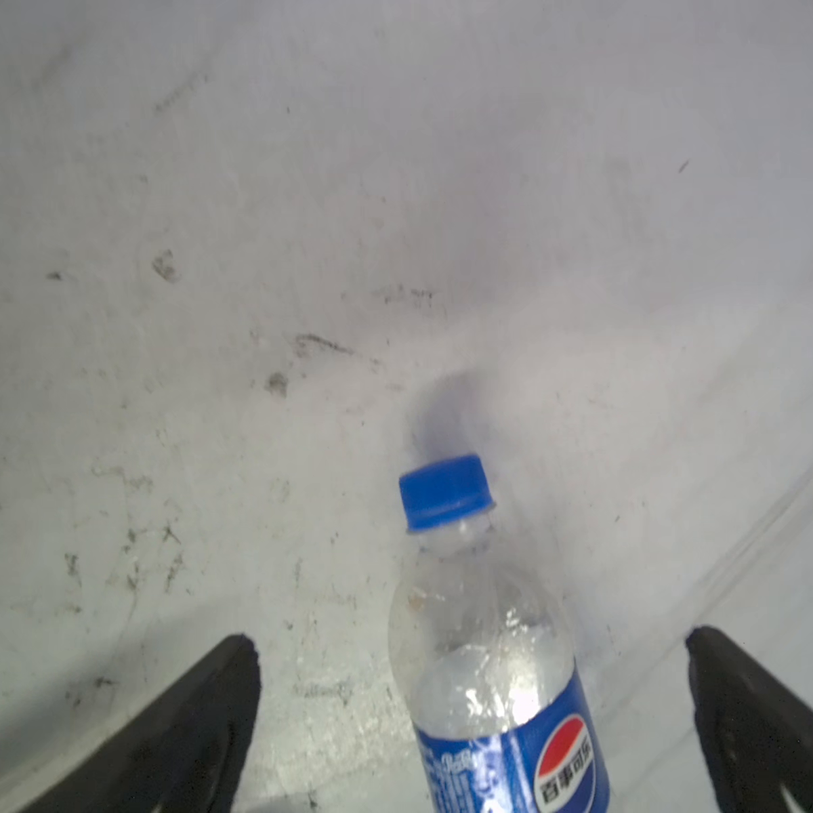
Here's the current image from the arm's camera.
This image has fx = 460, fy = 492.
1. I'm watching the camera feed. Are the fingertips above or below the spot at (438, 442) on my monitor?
below
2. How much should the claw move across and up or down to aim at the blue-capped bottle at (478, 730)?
right: 0.4 cm, then down: 6.0 cm
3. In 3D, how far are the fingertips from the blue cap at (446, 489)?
5.6 cm
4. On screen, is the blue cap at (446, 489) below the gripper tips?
no
